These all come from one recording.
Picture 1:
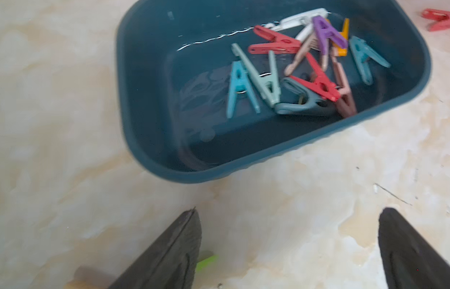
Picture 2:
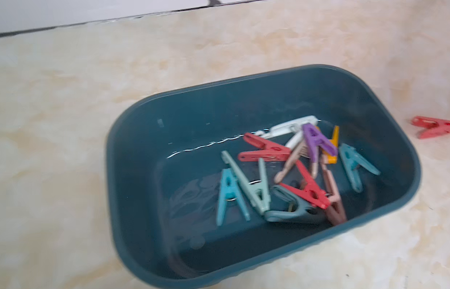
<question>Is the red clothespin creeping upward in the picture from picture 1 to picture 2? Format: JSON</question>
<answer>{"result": "no"}</answer>
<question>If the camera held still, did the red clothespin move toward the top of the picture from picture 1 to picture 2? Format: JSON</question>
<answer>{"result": "no"}</answer>
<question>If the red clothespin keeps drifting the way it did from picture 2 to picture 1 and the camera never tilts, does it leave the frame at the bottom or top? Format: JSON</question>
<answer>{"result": "top"}</answer>
